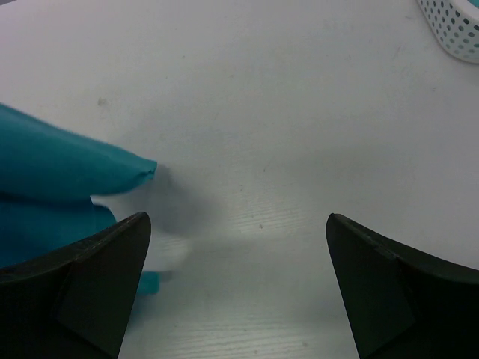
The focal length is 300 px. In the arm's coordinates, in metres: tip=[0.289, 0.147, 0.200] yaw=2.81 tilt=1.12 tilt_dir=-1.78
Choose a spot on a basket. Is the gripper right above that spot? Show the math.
Basket: pixel (453, 19)
Spot straight below the gripper: (279, 234)
Gap right in the image ≈ 0.191 m
Gap up in the image ≈ 0.212 m
Image right, in the arm's axes = (cos(yaw), sin(yaw)) = (cos(2.81), sin(2.81)) = (-0.946, 0.326)
Image up, in the arm's axes = (-sin(yaw), cos(yaw)) = (-0.326, -0.946)
Move = gap right × image right + gap up × image up = 0.191 × (-0.946, 0.326) + 0.212 × (-0.326, -0.946) = (-0.250, -0.138) m
Goal = tip + move = (0.289, 0.147) + (-0.250, -0.138) = (0.039, 0.009) m
Length of the move = √((-0.250)² + (-0.138)²) = 0.286 m
Lined up (within 0.02 m)? 0.286 ≥ 0.02, so no
